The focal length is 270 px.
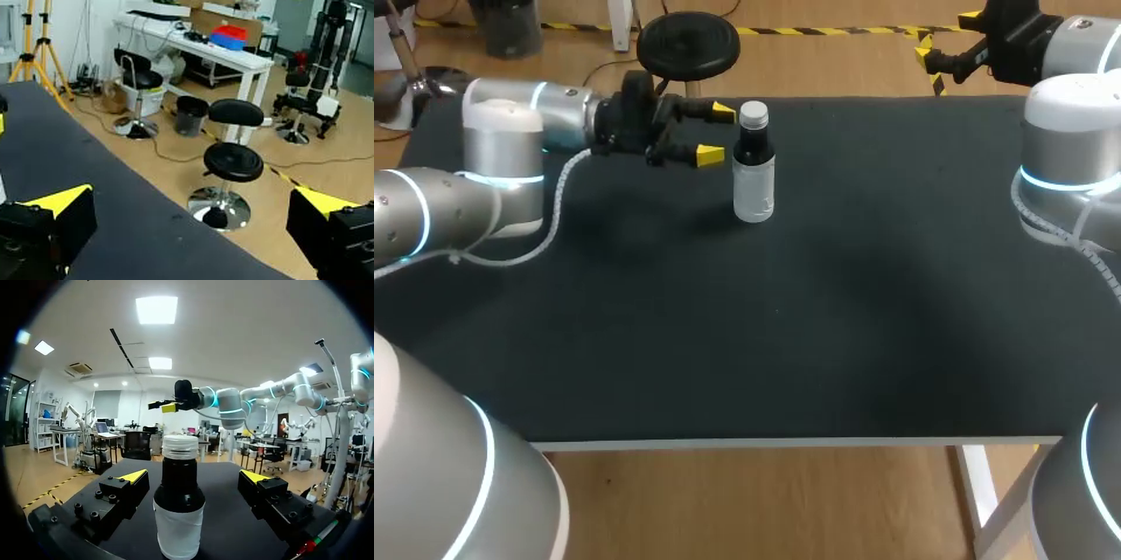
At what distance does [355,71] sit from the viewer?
4.065 metres

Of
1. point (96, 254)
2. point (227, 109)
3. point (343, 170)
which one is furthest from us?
point (343, 170)

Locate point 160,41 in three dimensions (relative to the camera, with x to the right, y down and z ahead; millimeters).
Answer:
(-303, -1084, 2901)

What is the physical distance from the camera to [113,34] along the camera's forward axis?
259.4cm

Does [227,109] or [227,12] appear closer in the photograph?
[227,109]

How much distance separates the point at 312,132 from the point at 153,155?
167.3 centimetres

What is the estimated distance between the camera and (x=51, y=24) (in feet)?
6.658

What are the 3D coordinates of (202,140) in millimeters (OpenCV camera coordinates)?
(116, 5, 2148)

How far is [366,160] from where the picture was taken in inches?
86.95

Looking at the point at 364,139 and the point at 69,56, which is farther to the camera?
the point at 364,139

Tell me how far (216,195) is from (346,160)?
4.657ft

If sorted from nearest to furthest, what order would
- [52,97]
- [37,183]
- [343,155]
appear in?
[37,183] < [52,97] < [343,155]

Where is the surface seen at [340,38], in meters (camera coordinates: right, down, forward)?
(1.609, -1.014, 2.379)

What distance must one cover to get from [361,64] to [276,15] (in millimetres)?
1928

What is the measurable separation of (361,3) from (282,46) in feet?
5.920

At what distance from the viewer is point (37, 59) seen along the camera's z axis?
1942 mm

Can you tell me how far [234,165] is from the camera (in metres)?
1.328

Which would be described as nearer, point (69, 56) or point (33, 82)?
point (33, 82)

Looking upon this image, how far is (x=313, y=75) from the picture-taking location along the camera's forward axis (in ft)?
8.385

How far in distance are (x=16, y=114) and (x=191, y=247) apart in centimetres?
55.1

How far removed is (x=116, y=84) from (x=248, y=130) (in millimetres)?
1183

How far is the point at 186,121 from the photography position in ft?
6.963

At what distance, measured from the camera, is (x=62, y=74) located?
84.26 inches
